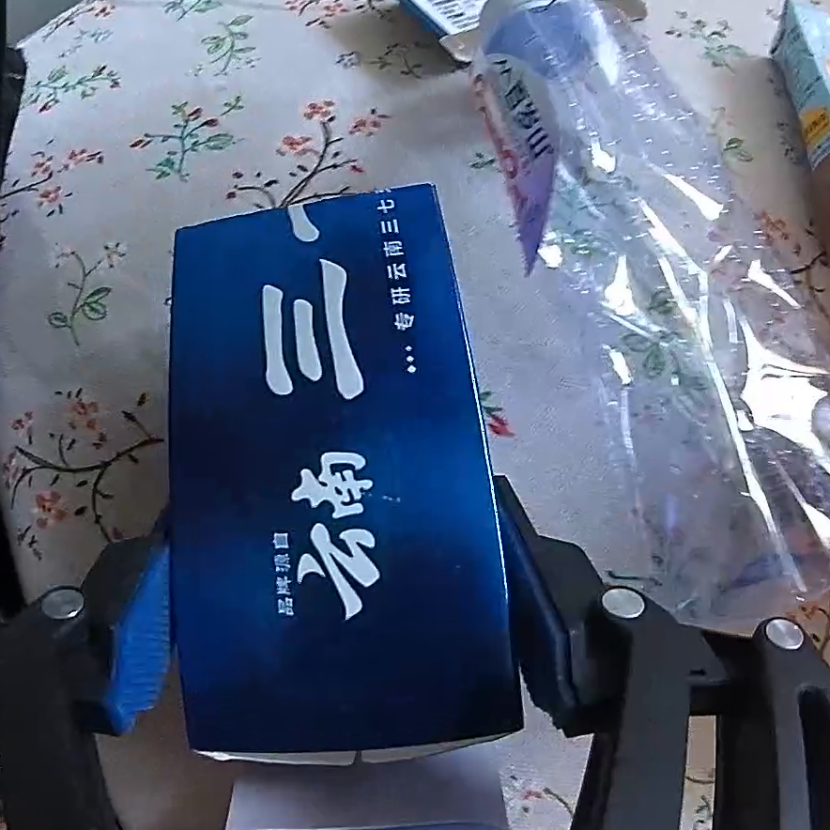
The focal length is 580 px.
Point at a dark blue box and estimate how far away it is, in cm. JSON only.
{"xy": [336, 539], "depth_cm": 8.2}
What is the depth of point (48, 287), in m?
0.161
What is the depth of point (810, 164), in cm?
14.3
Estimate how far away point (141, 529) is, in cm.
12.6
